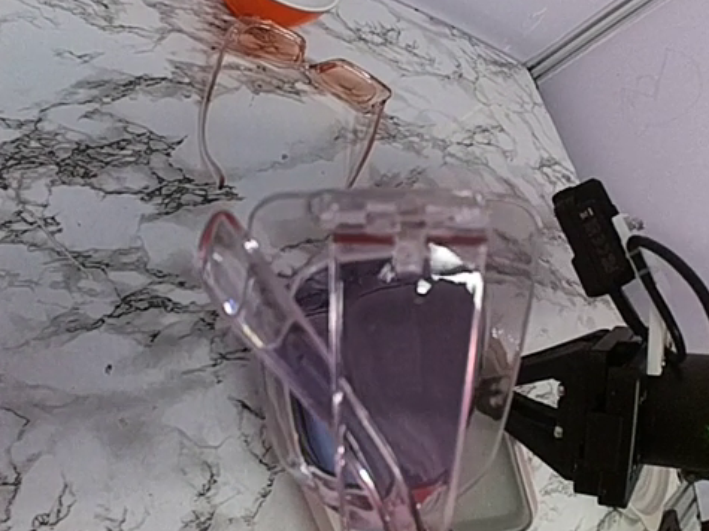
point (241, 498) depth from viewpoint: 24.8 cm
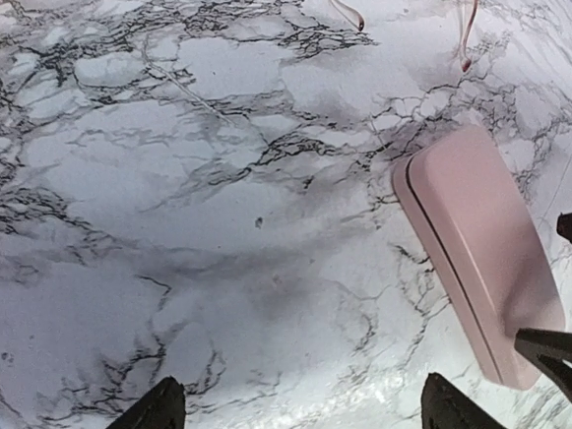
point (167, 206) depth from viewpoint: 14.5 cm
